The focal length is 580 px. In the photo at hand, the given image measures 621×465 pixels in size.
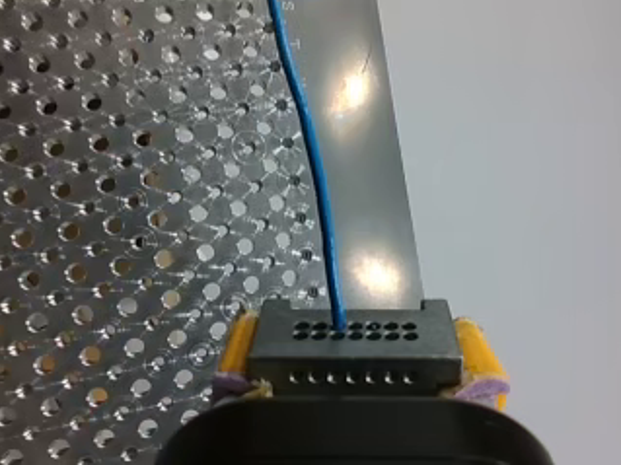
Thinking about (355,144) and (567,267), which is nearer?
(355,144)

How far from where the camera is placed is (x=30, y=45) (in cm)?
28.8

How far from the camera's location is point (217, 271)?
298 millimetres

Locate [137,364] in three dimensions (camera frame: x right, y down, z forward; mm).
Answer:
(-84, 64, 289)

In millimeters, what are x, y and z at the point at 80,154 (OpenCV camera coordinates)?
(-109, -37, 289)

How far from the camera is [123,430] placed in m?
0.286

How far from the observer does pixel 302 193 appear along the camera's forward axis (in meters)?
0.308

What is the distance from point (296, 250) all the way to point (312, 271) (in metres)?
0.014

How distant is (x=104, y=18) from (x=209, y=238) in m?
0.117

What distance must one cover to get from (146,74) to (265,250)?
4.08 inches

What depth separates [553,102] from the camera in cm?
35.1

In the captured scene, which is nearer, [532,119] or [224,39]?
[224,39]

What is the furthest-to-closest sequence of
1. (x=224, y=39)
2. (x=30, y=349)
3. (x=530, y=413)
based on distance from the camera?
(x=530, y=413)
(x=224, y=39)
(x=30, y=349)

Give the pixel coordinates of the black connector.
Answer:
(353, 343)

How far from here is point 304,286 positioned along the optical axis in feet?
1.004

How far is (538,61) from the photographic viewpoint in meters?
0.349

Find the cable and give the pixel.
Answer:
[314, 164]

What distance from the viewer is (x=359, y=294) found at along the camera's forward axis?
0.311 meters

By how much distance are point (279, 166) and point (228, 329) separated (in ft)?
0.288
